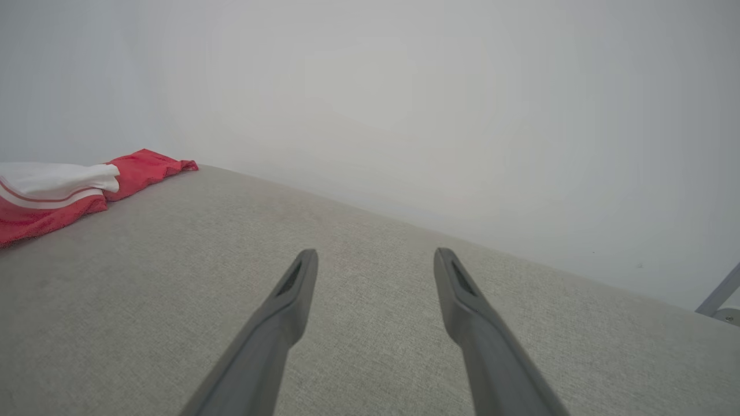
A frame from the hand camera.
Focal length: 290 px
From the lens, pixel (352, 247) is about 33.8 centimetres away.
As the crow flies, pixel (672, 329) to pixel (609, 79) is 29.0 centimetres.
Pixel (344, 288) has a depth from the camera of 27.9 centimetres.
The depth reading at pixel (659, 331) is 25.6 centimetres.
